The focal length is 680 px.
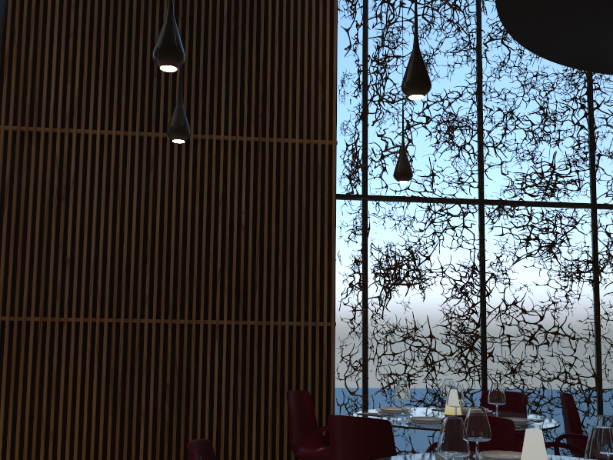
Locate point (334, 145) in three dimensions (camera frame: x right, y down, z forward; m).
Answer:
(0.29, -0.89, 7.28)

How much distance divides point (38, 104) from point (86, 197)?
1099 millimetres

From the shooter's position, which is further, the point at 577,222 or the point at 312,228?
the point at 577,222

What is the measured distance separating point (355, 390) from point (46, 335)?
10.7ft

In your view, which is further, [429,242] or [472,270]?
[429,242]

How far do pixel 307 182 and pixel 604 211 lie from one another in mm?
3456

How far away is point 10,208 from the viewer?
22.3 feet

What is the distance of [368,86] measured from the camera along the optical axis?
309 inches

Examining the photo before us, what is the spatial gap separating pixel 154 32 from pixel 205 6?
62 cm

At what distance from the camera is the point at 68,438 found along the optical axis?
647cm

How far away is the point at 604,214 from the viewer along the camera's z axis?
8.07 metres

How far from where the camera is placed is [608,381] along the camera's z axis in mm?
7602

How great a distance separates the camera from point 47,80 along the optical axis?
701 centimetres

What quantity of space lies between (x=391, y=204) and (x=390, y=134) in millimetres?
811

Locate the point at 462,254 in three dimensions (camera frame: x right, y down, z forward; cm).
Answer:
(177, 28, 777)

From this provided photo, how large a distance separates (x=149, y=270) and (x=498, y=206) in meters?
3.90

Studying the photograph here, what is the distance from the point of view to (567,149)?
26.7 ft

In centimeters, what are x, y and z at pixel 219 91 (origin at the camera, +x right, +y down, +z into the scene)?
(-92, -145, 727)

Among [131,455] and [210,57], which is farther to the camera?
[210,57]

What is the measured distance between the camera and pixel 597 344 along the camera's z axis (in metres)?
7.60

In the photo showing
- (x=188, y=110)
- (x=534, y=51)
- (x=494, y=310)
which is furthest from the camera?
(x=494, y=310)

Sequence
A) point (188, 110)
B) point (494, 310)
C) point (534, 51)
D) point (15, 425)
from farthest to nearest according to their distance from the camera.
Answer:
point (494, 310) → point (188, 110) → point (15, 425) → point (534, 51)

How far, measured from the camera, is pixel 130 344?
669cm
